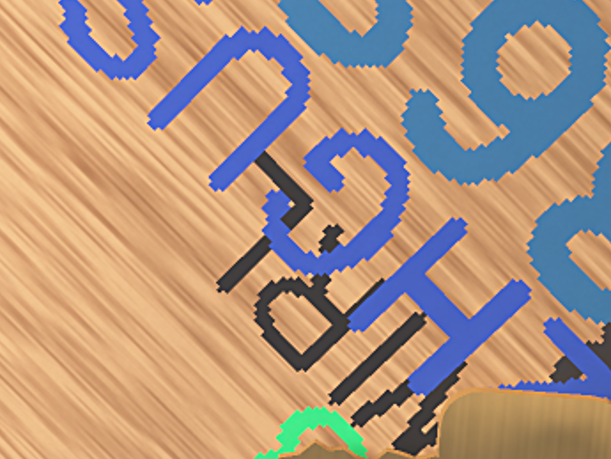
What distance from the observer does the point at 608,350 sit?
0.505 feet

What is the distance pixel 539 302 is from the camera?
0.153 meters

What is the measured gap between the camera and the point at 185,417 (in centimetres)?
15.6

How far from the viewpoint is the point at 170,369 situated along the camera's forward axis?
15.6cm

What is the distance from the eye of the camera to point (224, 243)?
15.4 cm

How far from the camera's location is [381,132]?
0.152m

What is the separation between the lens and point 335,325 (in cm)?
15.4
